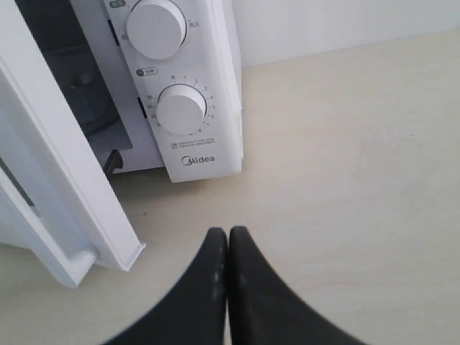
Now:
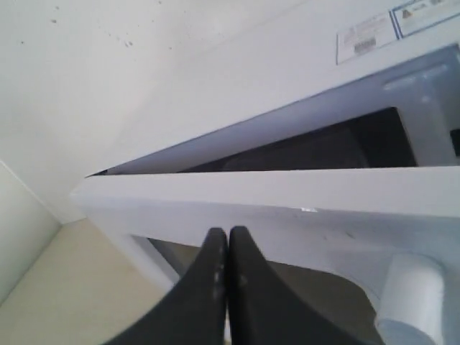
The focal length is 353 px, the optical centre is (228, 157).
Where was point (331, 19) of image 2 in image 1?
out of view
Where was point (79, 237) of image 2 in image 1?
out of view
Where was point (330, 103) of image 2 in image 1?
out of view
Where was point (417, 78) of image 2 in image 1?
out of view
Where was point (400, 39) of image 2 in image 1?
out of view
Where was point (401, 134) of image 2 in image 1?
[75, 17]
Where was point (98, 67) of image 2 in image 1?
out of view
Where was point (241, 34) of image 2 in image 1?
out of view
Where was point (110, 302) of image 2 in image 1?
out of view
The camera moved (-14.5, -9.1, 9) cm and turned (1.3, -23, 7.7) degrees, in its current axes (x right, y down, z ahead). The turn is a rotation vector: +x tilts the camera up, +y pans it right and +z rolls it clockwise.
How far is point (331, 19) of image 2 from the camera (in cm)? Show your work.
Match in image 1: out of view, so can't triangulate
Estimated depth ≈ 37.1 cm
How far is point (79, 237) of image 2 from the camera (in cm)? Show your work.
Match in image 1: out of view, so can't triangulate
Estimated depth ≈ 88.6 cm
